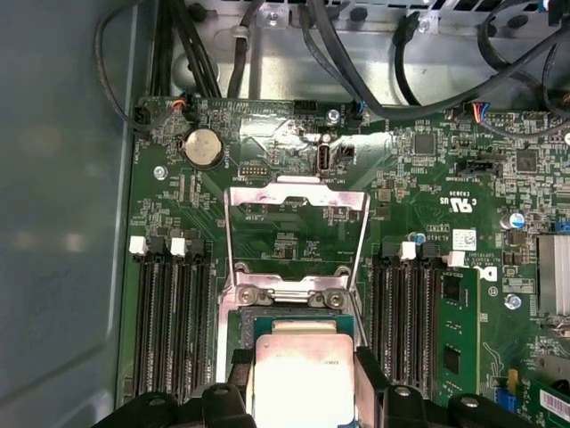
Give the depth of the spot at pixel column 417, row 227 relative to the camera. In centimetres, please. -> 19.4 cm
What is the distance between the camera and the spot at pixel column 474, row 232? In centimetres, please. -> 19.4 cm
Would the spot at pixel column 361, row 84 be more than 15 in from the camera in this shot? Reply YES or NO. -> NO
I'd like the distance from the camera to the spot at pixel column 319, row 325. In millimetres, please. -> 155 mm
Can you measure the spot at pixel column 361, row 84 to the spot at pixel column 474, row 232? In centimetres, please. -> 10.3 cm
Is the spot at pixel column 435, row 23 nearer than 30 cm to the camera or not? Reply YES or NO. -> YES
